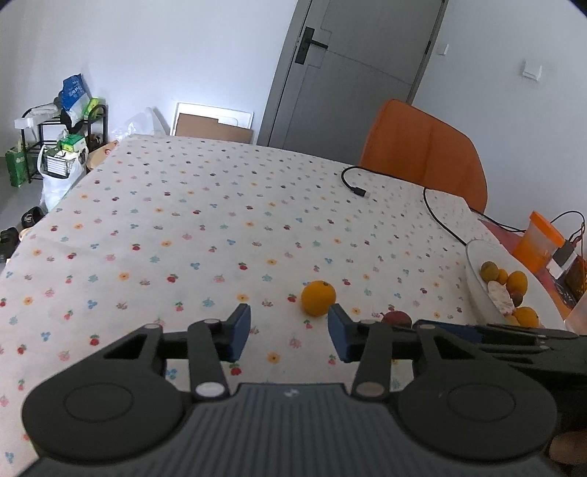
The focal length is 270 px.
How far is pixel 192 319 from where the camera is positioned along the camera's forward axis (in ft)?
0.536

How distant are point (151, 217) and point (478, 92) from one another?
1.478 m

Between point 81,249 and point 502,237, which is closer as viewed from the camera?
point 81,249

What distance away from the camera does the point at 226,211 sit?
0.266 meters

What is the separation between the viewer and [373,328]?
0.317 ft

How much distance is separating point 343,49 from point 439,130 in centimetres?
97.6

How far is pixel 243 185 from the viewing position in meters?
0.317

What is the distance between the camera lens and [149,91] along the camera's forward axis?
125.3 centimetres

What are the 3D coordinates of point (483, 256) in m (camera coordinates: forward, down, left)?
(0.306, 0.015, -0.260)

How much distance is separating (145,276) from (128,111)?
1.655m

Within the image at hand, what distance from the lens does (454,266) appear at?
0.305m

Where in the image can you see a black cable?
(354, 189)

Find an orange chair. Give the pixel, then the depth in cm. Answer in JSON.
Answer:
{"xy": [426, 154], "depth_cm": 69.7}

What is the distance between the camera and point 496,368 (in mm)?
56

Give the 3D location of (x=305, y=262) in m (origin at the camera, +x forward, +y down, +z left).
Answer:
(0.237, 0.015, -0.012)

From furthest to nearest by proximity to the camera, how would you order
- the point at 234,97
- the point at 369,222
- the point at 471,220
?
the point at 234,97
the point at 471,220
the point at 369,222

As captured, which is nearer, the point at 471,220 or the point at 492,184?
the point at 471,220

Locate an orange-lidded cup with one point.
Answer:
[538, 244]

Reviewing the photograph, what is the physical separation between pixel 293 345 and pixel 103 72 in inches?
71.73

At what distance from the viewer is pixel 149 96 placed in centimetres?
127.4

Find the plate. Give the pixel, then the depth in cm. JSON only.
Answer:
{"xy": [471, 268], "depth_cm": 24.0}
